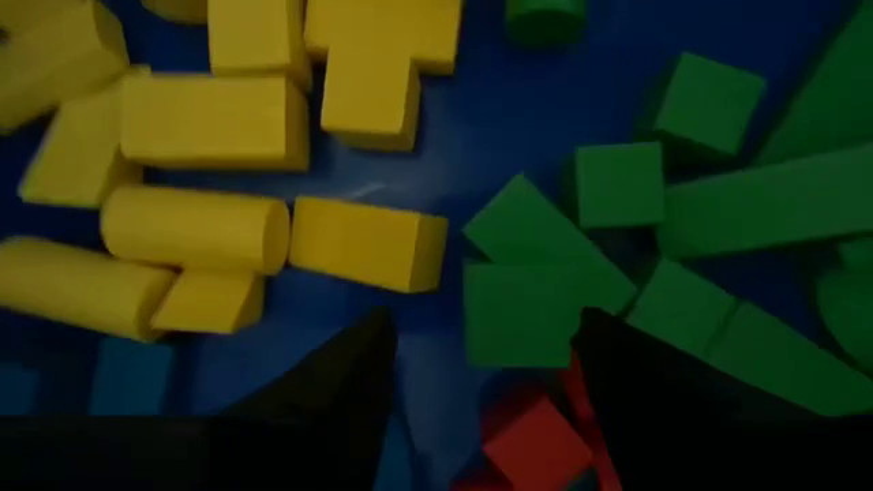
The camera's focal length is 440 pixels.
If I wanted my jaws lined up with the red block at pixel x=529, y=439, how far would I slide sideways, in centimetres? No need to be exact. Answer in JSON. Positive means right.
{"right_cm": 2}
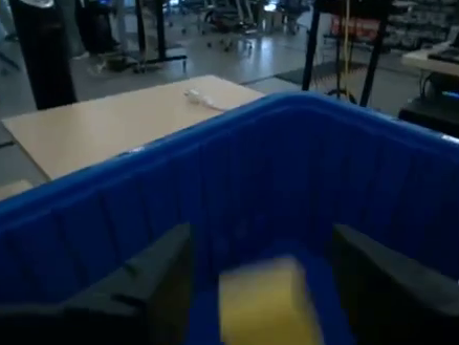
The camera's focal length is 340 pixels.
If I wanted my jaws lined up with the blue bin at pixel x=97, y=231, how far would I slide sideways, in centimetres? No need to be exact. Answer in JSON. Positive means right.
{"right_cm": -11}
